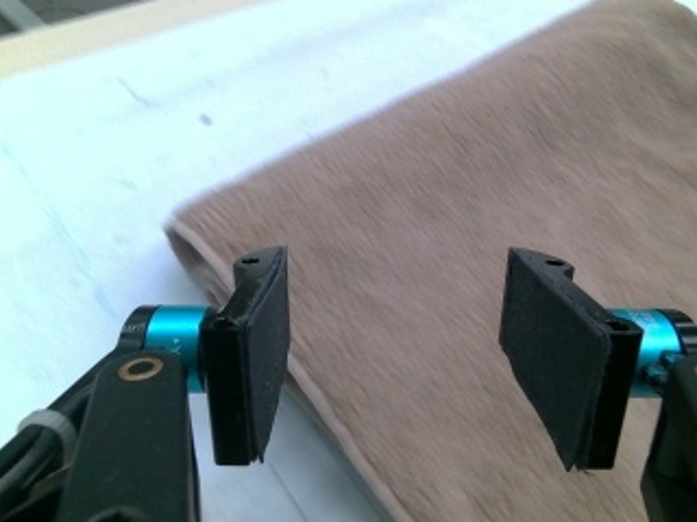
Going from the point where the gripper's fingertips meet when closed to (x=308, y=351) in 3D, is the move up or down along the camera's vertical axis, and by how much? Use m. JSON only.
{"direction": "down", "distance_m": 0.026}

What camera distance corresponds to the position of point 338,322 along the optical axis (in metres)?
0.186

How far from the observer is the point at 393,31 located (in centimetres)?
33.4

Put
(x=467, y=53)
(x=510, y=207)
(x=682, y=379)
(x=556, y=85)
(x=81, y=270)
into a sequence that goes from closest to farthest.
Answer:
1. (x=682, y=379)
2. (x=81, y=270)
3. (x=510, y=207)
4. (x=556, y=85)
5. (x=467, y=53)

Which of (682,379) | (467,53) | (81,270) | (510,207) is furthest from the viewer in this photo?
(467,53)

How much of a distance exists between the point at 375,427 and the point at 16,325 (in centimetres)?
14.5

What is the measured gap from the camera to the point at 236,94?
278mm

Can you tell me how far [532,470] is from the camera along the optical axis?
16.7cm

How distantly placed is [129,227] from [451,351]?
6.01 inches

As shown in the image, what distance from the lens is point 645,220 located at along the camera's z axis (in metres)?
0.241

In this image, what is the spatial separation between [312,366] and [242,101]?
0.173m

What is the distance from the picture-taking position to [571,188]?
0.240m

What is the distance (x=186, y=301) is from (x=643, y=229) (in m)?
0.224

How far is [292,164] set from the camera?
0.202 metres

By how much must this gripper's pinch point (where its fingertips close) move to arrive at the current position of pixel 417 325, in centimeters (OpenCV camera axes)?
(1.8, 1.9, 8.0)

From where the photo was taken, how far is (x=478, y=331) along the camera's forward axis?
7.76 inches

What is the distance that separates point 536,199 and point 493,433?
0.386ft

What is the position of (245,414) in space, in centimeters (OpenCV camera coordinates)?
(-1.7, 2.5, 7.6)

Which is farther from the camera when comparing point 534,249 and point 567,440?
point 534,249

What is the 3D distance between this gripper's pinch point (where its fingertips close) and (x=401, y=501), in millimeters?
86

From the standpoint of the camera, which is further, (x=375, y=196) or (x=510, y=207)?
(x=510, y=207)

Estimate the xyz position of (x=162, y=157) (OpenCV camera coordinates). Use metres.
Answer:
(-0.095, -0.053, 0.243)

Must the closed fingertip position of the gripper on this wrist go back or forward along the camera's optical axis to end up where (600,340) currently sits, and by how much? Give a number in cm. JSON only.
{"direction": "back", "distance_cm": 4.2}

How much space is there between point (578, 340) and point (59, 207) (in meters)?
0.226

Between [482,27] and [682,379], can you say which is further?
[482,27]

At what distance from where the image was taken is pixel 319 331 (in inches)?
7.15

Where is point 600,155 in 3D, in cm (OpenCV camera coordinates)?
(13.5, -5.7, 25.2)
